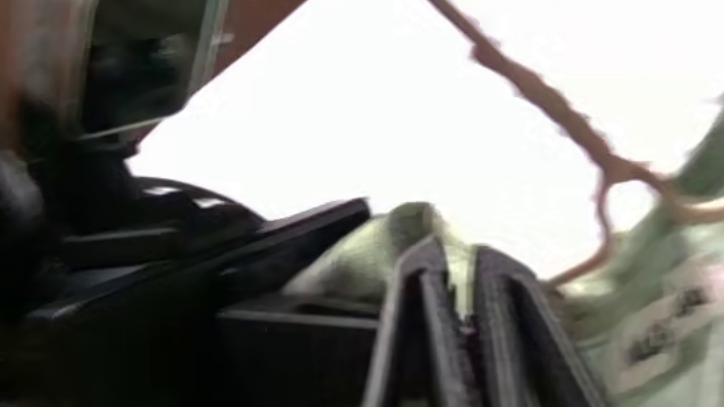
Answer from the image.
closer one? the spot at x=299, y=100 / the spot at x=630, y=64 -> spot at x=630, y=64
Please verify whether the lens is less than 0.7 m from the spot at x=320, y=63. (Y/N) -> N
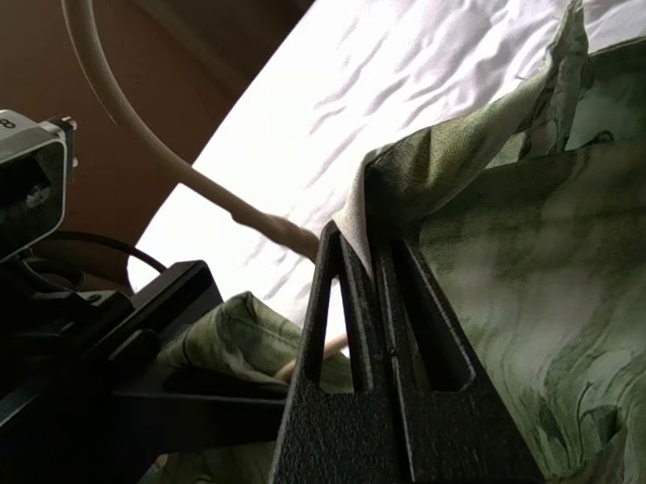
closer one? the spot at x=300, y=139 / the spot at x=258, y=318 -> spot at x=258, y=318
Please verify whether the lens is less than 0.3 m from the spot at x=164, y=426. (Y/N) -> Y
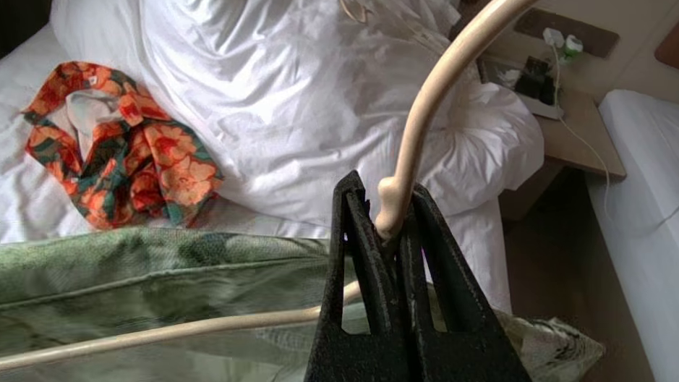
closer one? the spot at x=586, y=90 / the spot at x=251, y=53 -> spot at x=251, y=53
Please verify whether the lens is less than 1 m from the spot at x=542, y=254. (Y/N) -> N
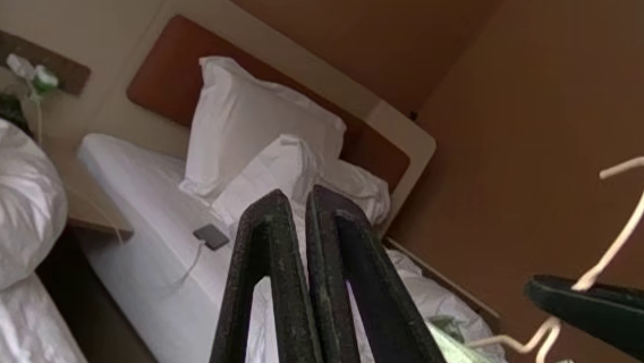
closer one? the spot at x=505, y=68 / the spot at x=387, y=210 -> spot at x=387, y=210
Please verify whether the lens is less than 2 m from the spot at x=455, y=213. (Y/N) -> N
